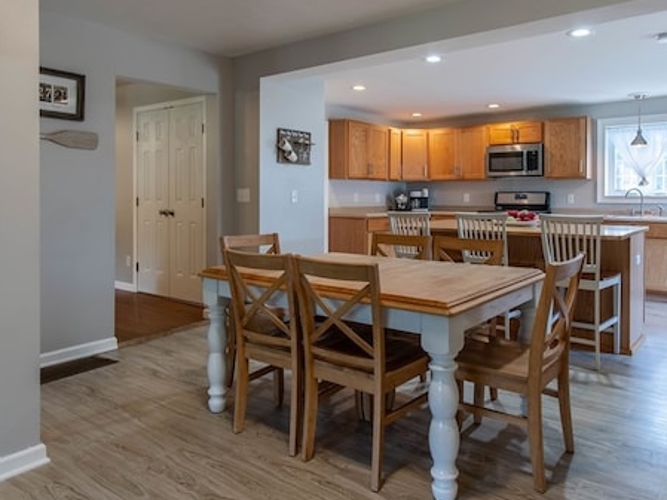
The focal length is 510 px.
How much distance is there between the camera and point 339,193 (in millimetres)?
6828

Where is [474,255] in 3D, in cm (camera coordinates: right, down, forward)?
(103, 4, 364)

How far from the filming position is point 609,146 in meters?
5.93

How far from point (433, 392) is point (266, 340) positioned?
2.76 feet

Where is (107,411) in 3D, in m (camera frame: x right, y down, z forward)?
(-1.15, 0.83, 2.82)

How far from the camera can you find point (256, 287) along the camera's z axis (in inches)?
94.9

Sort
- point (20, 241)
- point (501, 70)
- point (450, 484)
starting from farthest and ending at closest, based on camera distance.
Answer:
point (501, 70)
point (20, 241)
point (450, 484)

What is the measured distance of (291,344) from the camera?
2229 millimetres

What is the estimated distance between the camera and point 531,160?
618cm

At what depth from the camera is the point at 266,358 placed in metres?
2.37

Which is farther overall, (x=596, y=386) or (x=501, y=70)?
(x=501, y=70)

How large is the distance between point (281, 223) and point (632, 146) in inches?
168

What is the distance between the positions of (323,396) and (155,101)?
4.21 meters

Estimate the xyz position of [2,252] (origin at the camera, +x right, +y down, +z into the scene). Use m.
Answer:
(-1.27, 0.01, 2.13)

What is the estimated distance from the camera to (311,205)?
4866 mm

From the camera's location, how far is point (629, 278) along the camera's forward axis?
3.39 metres

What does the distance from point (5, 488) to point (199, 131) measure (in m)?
3.41

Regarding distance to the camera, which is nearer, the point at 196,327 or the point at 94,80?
the point at 94,80

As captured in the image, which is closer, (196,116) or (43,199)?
(43,199)

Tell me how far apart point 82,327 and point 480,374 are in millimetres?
2963

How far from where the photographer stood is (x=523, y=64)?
4.26 metres

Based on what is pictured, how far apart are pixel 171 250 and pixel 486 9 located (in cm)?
388

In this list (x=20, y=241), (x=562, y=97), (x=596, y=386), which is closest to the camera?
(x=20, y=241)
